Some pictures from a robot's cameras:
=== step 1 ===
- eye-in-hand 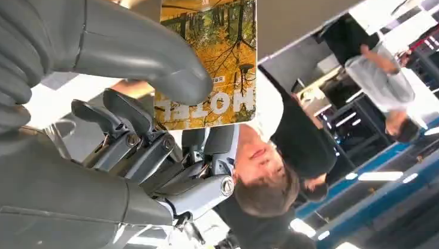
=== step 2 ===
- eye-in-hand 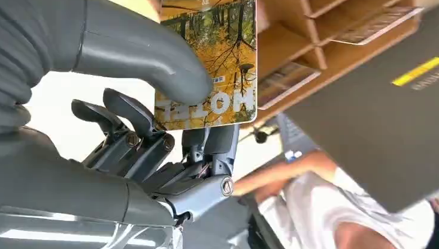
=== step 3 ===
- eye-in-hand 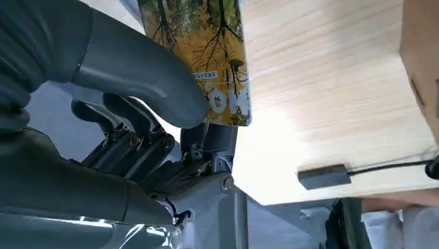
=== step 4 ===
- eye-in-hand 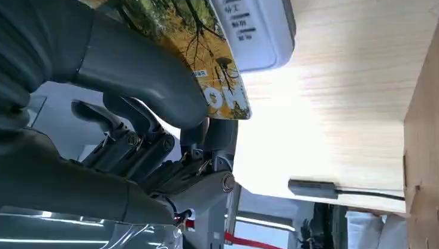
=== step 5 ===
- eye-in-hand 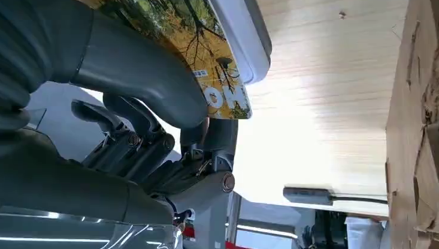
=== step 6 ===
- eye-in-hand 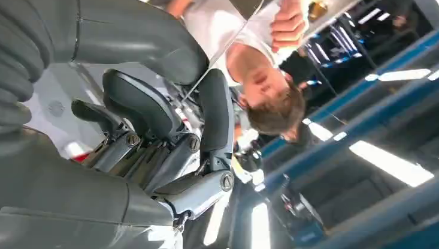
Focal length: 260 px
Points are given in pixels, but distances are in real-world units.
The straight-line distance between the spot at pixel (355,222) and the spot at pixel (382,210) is 9.6 in.
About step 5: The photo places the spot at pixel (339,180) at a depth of 13.8 in.
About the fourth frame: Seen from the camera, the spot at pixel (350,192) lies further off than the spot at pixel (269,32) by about 11.5 in.
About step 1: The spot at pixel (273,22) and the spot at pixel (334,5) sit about 3.7 in from each other.
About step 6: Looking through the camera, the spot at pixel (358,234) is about 90.4 in away.
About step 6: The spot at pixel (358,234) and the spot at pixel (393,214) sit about 13.2 in from each other.
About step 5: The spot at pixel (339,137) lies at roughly 9.6 in from the camera.
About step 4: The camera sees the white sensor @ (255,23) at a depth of 4.2 in.
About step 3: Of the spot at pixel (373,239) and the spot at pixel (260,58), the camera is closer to the spot at pixel (260,58).
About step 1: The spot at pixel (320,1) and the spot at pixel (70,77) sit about 18.8 in from each other.
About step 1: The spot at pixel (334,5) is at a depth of 15.6 in.
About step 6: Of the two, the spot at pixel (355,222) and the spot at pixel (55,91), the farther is the spot at pixel (355,222).
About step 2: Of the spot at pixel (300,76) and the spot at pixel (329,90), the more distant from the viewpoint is the spot at pixel (329,90).
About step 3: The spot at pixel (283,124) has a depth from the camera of 11.9 in.
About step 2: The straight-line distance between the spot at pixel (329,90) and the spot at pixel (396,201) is 7.9 in.
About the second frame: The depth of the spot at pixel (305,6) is 8.4 in.
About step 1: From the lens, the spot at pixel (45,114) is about 22.5 in away.
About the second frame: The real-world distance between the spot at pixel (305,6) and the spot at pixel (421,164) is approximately 8.2 in.
